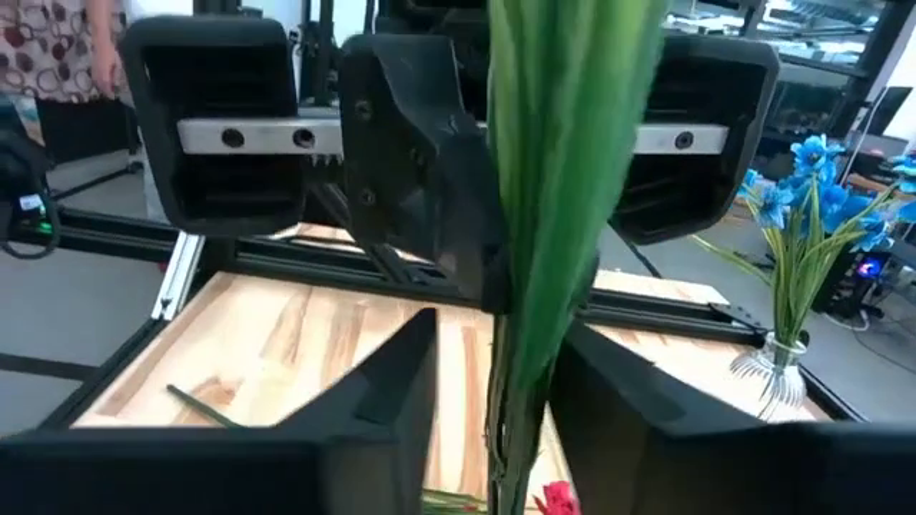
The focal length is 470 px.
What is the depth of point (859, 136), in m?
3.44
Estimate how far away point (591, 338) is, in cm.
8.7
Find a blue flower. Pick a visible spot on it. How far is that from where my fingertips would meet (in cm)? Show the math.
Where the fingertips would meet: at (500, 332), depth ~ 10.9 cm
Blue flower: at (777, 198), depth ~ 35.4 cm
Ahead = object depth - fingertip depth = 35.4 - 10.9 = 24.5 cm
Right of the fingertips ~ 23.7 cm
Down from the fingertips ~ -6.1 cm
Distance = sqrt(ahead**2 + right**2 + down**2) = sqrt(24.5**2 + 23.7**2 + (-6.1)**2) = 34.6 cm
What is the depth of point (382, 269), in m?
0.59
